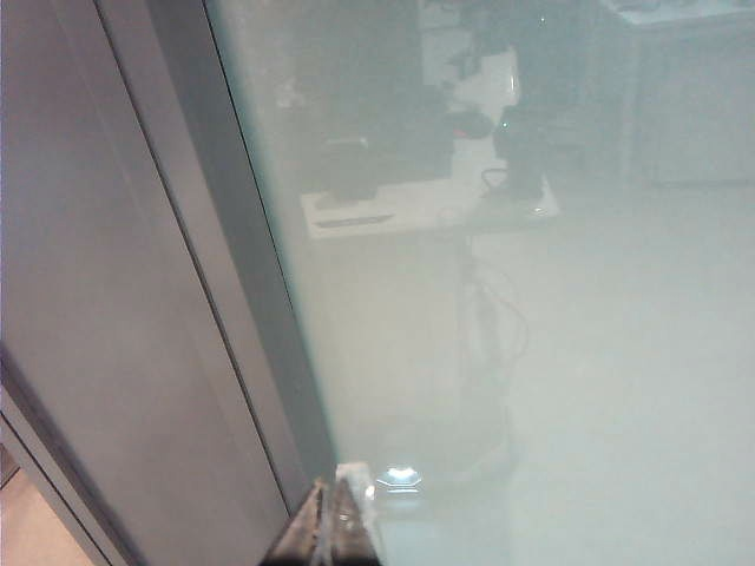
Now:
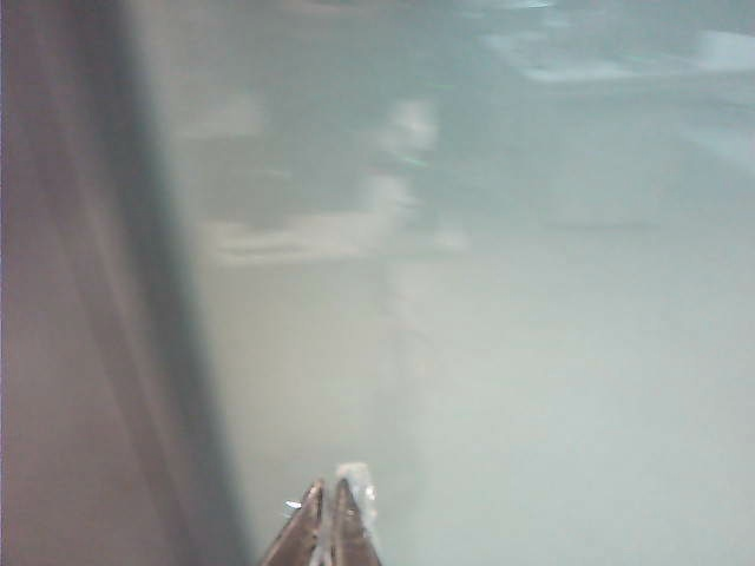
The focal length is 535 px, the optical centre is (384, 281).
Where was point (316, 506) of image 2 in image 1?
on the gripper
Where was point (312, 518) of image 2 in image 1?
on the gripper
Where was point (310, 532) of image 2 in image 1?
on the gripper
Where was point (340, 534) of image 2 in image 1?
on the gripper
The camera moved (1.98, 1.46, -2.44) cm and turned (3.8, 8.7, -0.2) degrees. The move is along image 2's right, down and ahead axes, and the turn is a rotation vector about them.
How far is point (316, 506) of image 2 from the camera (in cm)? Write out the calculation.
In image 1: it moves with the camera, so can't triangulate
Depth by eye ≈ 8.8 cm
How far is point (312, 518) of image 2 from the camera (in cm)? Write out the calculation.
In image 1: it moves with the camera, so can't triangulate
Depth by eye ≈ 8.5 cm
